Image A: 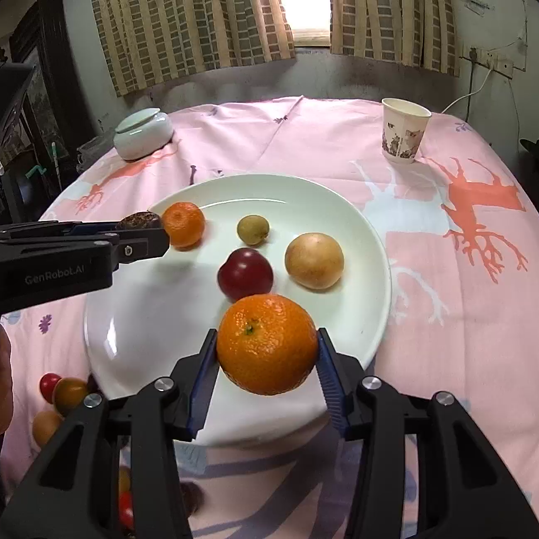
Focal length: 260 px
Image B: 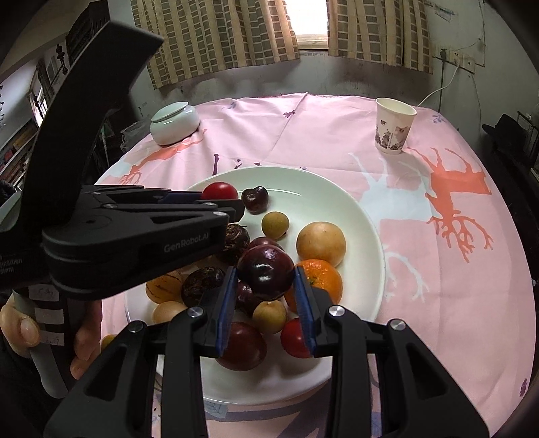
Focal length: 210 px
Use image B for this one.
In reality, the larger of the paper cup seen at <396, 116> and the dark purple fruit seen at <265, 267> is the paper cup.
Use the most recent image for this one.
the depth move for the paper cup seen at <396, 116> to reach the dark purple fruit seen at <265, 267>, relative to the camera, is closer
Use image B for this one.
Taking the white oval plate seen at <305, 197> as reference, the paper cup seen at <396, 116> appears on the right side in the photo.
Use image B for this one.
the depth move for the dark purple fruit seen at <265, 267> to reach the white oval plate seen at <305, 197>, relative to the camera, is farther
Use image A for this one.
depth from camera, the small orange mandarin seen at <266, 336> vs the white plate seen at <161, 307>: closer
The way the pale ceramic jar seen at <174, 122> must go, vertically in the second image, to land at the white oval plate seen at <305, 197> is down.
